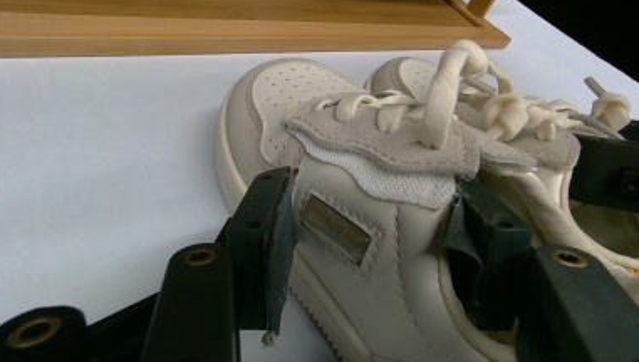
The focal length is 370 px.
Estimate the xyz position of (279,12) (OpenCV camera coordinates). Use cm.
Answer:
(-2.7, -11.3, 24.3)

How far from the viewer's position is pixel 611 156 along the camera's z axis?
10.6 cm

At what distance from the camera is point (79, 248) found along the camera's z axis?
0.12 metres

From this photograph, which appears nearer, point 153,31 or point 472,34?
point 153,31

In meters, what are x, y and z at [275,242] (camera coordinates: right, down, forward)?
(-0.009, 0.013, 0.077)

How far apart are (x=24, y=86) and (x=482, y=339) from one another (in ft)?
0.61

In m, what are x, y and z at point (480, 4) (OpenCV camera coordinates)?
(0.153, -0.168, 0.337)

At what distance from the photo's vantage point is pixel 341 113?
9.6cm

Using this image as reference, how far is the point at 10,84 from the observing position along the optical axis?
0.493 ft

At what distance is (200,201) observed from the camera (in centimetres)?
14.0

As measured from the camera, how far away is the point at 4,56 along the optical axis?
15.7 centimetres

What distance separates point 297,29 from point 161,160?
129 millimetres

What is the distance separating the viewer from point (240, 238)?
71 millimetres

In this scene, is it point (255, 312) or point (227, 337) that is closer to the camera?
point (227, 337)

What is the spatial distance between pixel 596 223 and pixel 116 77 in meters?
0.21

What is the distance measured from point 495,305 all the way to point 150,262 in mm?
103

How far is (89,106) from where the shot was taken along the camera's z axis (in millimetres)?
154

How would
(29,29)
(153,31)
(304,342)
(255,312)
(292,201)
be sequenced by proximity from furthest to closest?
(153,31)
(29,29)
(304,342)
(292,201)
(255,312)

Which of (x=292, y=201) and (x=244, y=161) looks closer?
(x=292, y=201)

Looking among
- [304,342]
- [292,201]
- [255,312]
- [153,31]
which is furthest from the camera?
[153,31]

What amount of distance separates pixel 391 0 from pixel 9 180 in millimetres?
298

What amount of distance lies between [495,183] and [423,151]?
27 mm

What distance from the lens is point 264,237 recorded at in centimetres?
7.0
